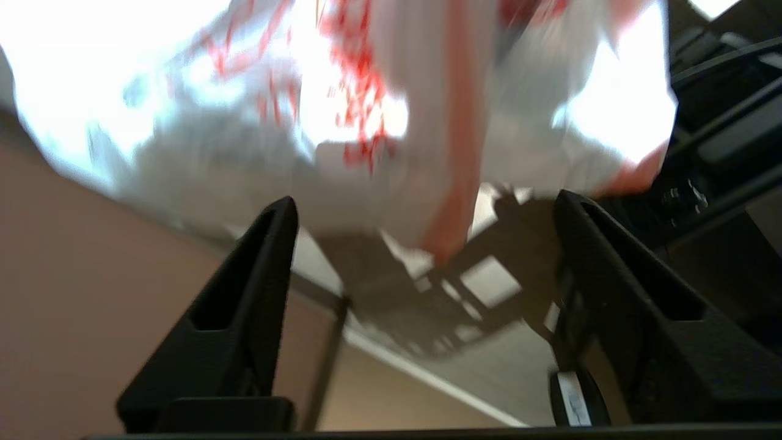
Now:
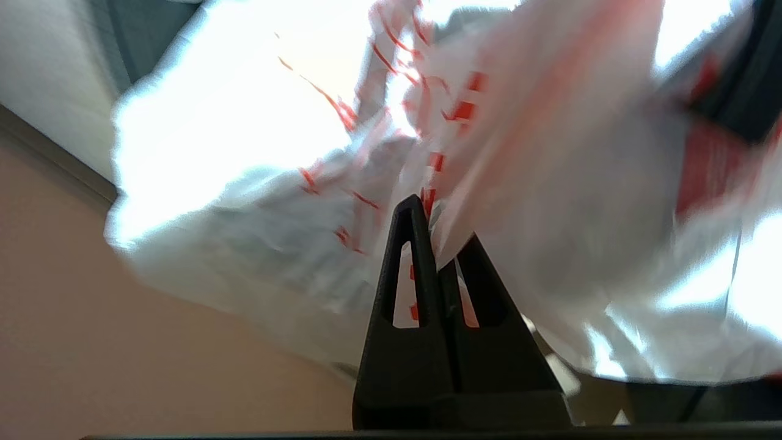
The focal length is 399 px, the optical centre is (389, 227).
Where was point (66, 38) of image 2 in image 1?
out of view
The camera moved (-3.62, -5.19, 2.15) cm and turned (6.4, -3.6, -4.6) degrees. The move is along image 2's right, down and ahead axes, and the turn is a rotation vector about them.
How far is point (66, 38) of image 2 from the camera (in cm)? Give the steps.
Match in image 1: out of view, so can't triangulate
Depth by eye ~ 46.5 cm
